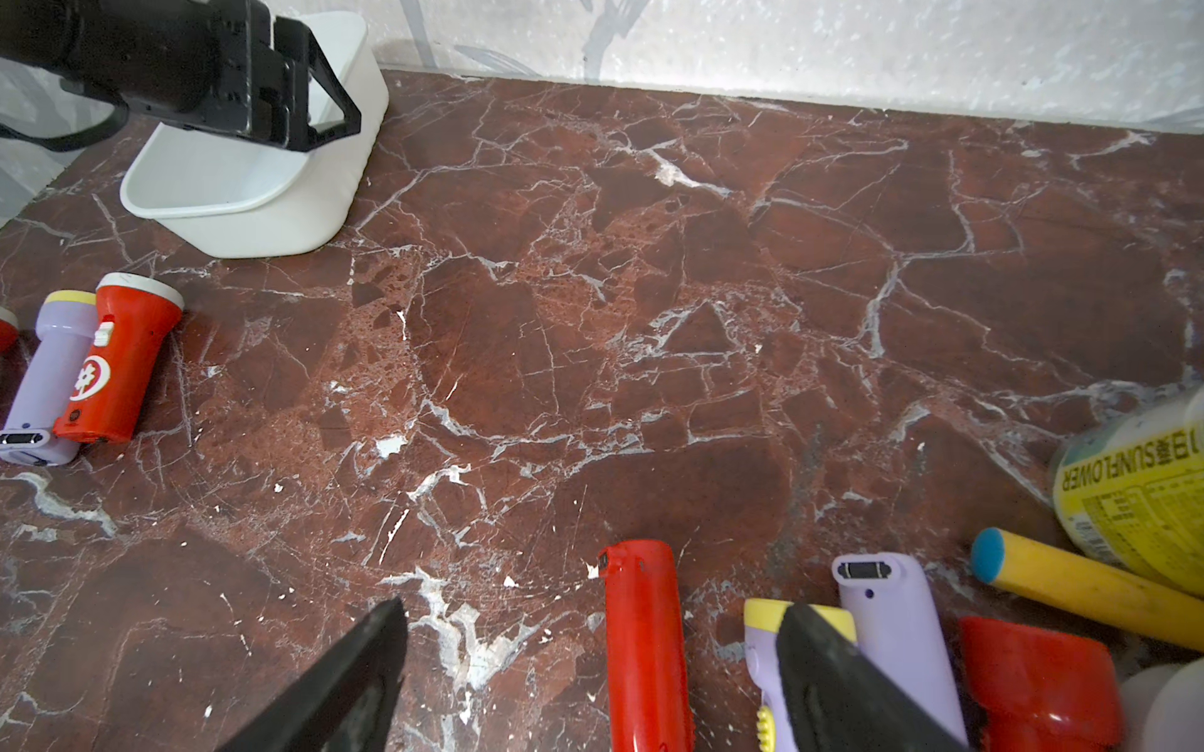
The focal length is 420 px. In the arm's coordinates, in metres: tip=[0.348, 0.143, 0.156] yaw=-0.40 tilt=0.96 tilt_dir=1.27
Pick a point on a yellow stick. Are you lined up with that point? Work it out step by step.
Yellow stick: at (1074, 586)
Where the gripper would land if lowered straight down: (624, 621)
Gap right in the picture ≈ 0.199 m
Gap up in the picture ≈ 0.014 m
Picture right, in the arm's axes = (cos(yaw), sin(yaw)) = (cos(-0.40), sin(-0.40)) = (0.921, -0.389)
Picture up, in the arm's axes = (-sin(yaw), cos(yaw)) = (0.389, 0.921)
Move = gap right × picture right + gap up × picture up = 0.199 × (0.921, -0.389) + 0.014 × (0.389, 0.921) = (0.189, -0.065) m
Target = tip + move = (0.348, 0.143) + (0.189, -0.065) = (0.537, 0.078) m
Length of the move = √(0.189² + (-0.065)²) = 0.200 m
Lined up (within 0.02 m)? 0.200 ≥ 0.02, so no
